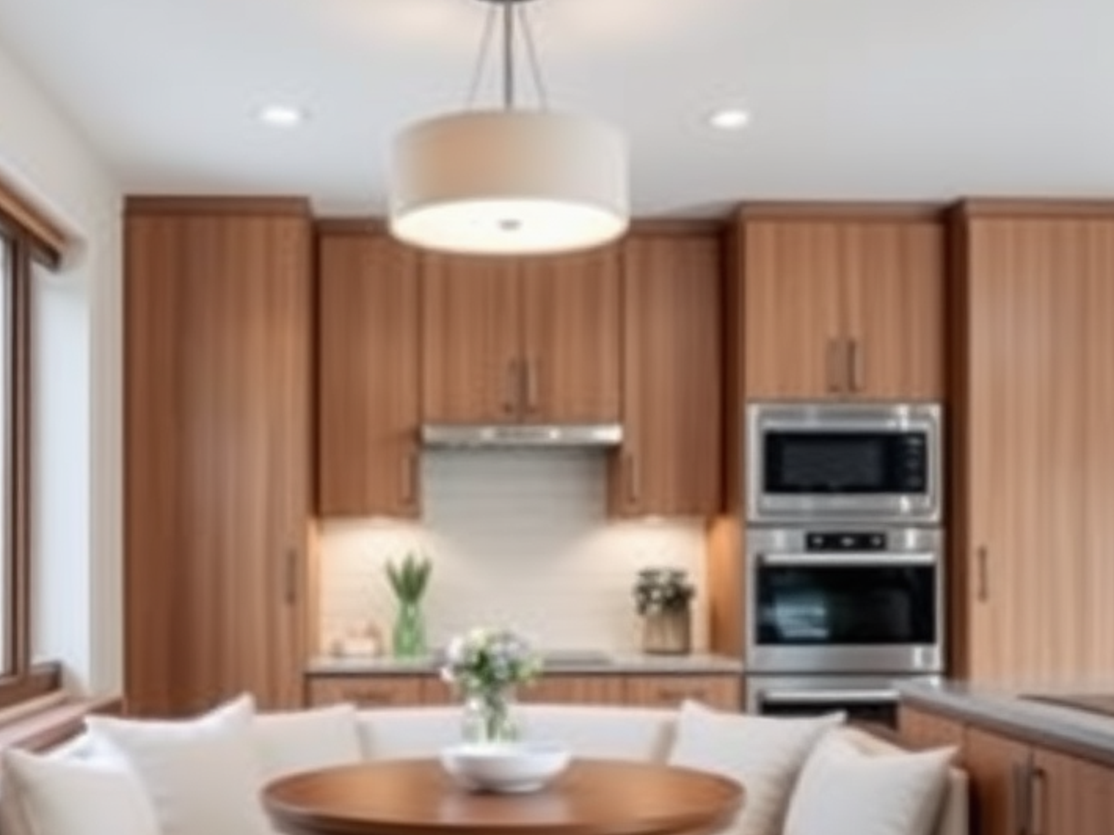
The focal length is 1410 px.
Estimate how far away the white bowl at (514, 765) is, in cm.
302.7
